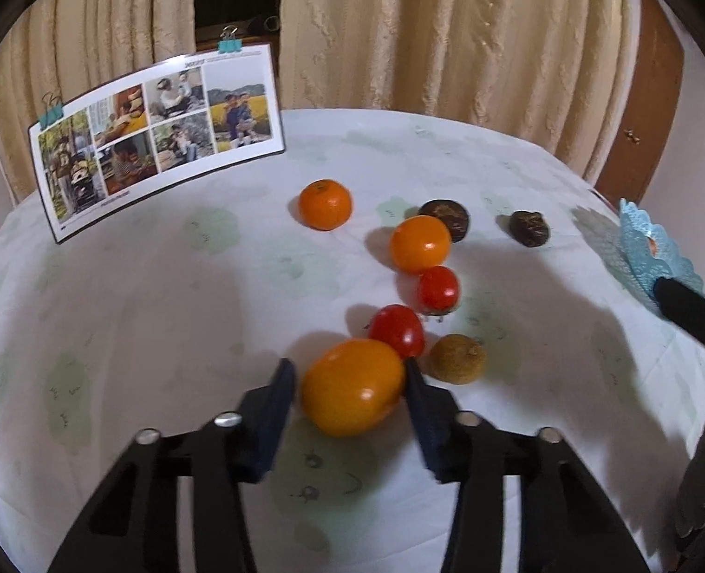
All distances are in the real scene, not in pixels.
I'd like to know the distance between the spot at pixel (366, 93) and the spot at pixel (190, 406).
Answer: approx 24.4 in
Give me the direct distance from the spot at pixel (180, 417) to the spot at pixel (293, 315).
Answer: Best guess: 3.3 in.
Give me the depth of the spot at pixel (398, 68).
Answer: Approximately 21.8 in.
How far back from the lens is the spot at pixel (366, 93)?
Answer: Its depth is about 19.9 in.
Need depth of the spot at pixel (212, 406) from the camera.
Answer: 4.5 in.
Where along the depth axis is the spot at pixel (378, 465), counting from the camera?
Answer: I'd estimate 4.1 in.
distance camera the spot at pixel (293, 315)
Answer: It's 6.1 in away.
